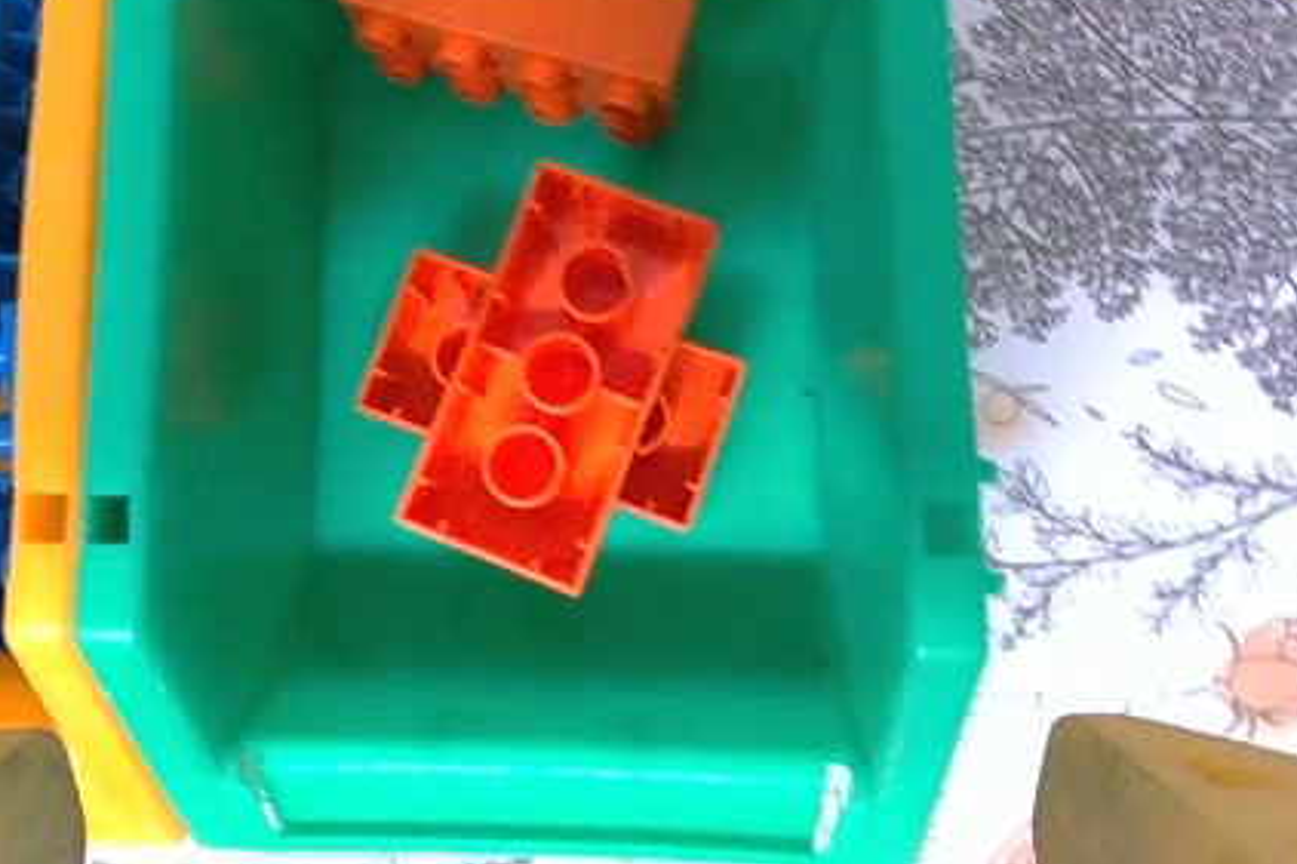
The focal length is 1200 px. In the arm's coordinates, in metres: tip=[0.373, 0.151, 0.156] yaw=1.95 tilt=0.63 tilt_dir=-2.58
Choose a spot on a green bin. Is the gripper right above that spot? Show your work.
Green bin: pixel (914, 201)
Spot straight below the gripper: (648, 640)
Gap right in the image ~ 0.041 m
Gap up in the image ~ 0.061 m
Image right, in the arm's axes = (cos(yaw), sin(yaw)) = (cos(1.95), sin(1.95)) = (-0.370, 0.929)
Image up, in the arm's axes = (-sin(yaw), cos(yaw)) = (-0.929, -0.370)
Move = gap right * image right + gap up * image up = 0.041 * (-0.370, 0.929) + 0.061 * (-0.929, -0.370) = (-0.072, 0.016) m
Goal = tip + move = (0.373, 0.151) + (-0.072, 0.016) = (0.301, 0.167) m
Distance to move = sqrt((-0.072)**2 + 0.016**2) = 0.074 m
Lined up (within 0.02 m)? 0.074 >= 0.02, so no
